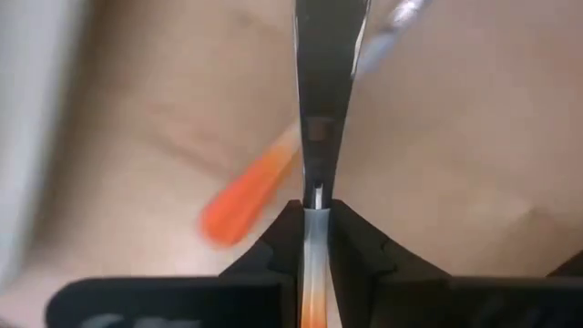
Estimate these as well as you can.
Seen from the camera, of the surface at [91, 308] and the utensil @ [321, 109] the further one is the utensil @ [321, 109].
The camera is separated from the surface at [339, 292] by 8.7 cm.
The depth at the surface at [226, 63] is 10.7 cm.
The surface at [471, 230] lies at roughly 12.5 cm from the camera.
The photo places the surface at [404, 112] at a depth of 10.8 cm.
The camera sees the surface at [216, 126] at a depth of 11.7 cm.
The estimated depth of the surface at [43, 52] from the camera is 9.8 cm.
